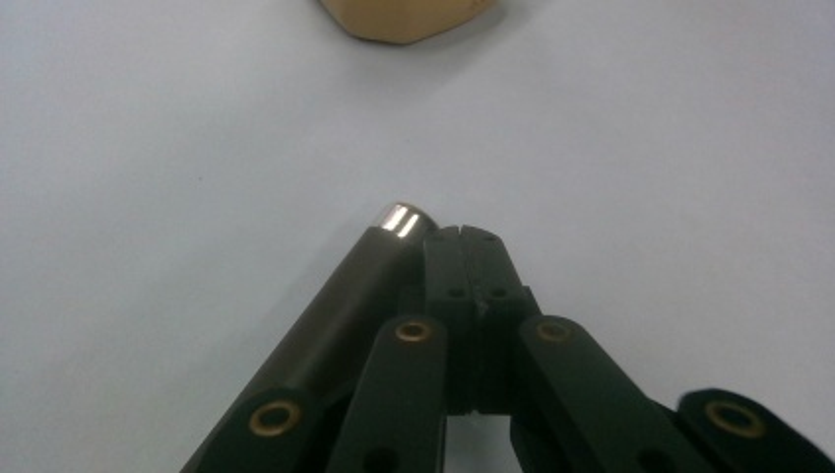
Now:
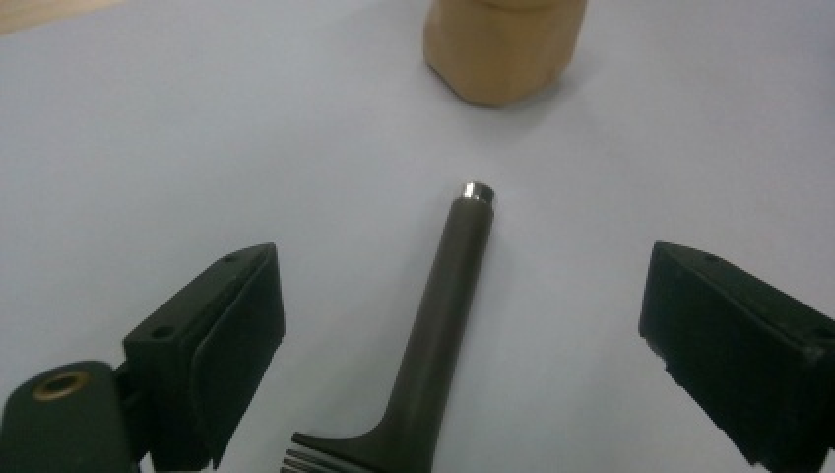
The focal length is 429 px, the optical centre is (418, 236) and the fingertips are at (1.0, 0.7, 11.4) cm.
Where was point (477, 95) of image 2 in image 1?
[371, 30]
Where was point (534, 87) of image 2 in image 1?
[462, 16]
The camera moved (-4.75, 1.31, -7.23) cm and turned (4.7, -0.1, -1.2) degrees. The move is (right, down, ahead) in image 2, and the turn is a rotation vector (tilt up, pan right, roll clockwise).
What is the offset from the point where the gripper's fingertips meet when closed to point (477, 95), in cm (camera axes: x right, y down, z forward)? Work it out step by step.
Match in image 1: (371, 30)
Lens distortion: small
Without the rotation = (371, 30) rotated by (-4.7, 0.1, 1.2) degrees = (377, 71)
Parallax in x = 377 - 477 = -100 px
Pixels from centre = 377 - 418 = -41 px
Depth = (focal length · move right - pixels from centre · move ahead) / parallax = (429 · (-4.75) - (-41) · (-7.23)) / (-100) = (-2037.75 - 296.43) / (-100) = -2334.18 / (-100) = 23.3 cm
Right of the camera = (x - centre x) · depth / focal length = (477 - 418) · 23.3 / 429 = 3.2 cm
Down from the camera = (y - centre y) · depth / focal length = (95 - 236) · 23.3 / 429 = -7.7 cm
From the fingertips = (right, down, depth) - fingertips = (3.2, -7.7, 23.3) - (1.0, 0.7, 11.4) = (2.2, -8.4, 11.9) cm
Between the fingers? no
